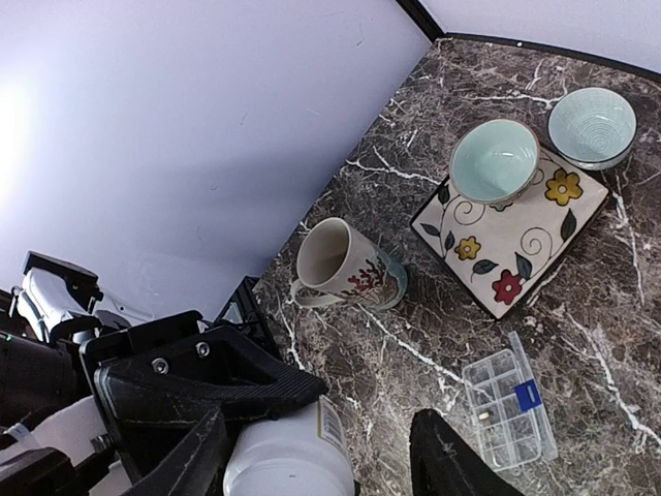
**If the image is rotated 180 degrees, which side of the floral tile located at x=499, y=250 does the white bottle located at x=294, y=455 end up on: left or right?**
right

**If a background remover erased everything farther away than the nearer of the floral tile located at x=499, y=250 and the white bottle located at x=294, y=455, would the floral tile located at x=499, y=250 survive?**
no

**Which way, left or right, should the view swing so the shot moves off the white bottle located at x=294, y=455 and onto the floral tile located at x=499, y=250?**
right

**After applying np.flipud to the image, which would appear higher, the white bottle located at x=294, y=455 or the floral tile located at x=499, y=250?**
the white bottle

